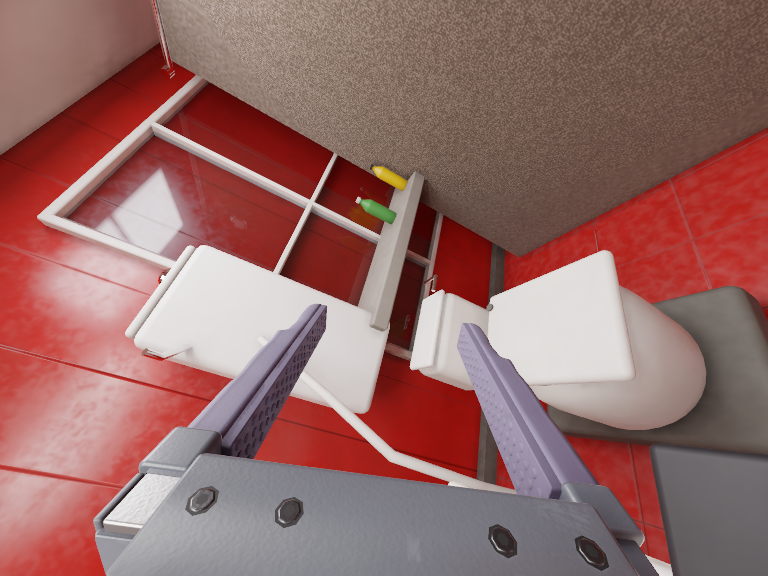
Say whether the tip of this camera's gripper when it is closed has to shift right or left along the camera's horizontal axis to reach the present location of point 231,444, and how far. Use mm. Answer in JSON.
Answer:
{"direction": "left", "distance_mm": 44}

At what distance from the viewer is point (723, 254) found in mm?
949

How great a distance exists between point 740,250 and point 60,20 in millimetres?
2591

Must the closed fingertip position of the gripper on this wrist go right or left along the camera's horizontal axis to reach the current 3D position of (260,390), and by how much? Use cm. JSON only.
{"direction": "left", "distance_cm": 4.6}

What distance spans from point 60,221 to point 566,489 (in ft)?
5.160

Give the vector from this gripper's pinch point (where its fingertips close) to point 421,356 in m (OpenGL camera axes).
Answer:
(0.137, -0.236, -0.865)

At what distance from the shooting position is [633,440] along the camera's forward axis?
2.917 feet

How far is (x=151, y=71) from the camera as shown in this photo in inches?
55.64

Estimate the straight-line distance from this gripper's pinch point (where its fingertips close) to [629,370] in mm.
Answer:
697

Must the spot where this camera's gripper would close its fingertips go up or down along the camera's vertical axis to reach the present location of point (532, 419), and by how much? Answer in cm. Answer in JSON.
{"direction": "down", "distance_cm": 2.0}

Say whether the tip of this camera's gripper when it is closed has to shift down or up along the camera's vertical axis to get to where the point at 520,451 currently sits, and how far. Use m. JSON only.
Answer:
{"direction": "down", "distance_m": 0.027}

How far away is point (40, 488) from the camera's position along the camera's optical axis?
808 mm

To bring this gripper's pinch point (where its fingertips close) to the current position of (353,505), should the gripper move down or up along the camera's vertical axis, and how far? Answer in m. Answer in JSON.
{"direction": "down", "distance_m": 0.016}

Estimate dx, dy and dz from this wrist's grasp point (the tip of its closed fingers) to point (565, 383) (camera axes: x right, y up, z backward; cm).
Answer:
(47.0, -22.7, -54.7)

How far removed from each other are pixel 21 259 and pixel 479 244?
2271 millimetres

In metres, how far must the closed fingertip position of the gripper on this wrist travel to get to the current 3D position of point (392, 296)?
0.972

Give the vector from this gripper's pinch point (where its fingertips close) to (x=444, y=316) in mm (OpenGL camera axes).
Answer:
(232, -88, -902)

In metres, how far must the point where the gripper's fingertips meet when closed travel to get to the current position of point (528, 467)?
0.099

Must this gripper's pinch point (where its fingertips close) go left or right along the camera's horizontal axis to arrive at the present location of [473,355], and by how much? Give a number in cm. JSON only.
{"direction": "right", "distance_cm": 3.9}

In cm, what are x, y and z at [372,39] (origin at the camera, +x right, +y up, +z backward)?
(-4.3, 93.5, -102.5)
